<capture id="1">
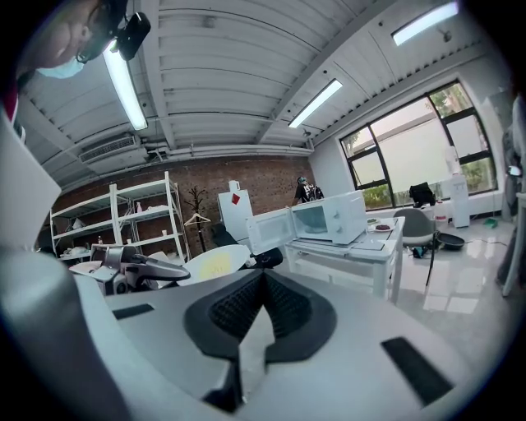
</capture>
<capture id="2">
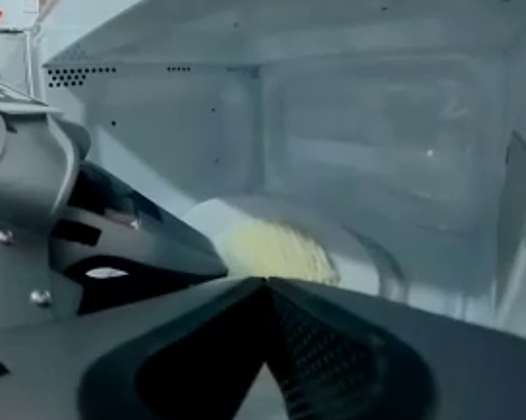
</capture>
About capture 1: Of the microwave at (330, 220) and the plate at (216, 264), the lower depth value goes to the plate.
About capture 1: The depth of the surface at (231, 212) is 6.5 feet.
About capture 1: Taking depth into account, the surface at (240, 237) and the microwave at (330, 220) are 5.3 feet apart.
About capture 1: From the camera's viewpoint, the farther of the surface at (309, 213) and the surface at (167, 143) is the surface at (167, 143).
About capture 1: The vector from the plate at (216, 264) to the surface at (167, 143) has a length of 8.7 feet.
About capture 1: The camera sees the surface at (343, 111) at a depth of 7.0 feet.
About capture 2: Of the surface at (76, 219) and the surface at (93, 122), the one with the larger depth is the surface at (93, 122).
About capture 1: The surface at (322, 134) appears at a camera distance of 9.9 feet.
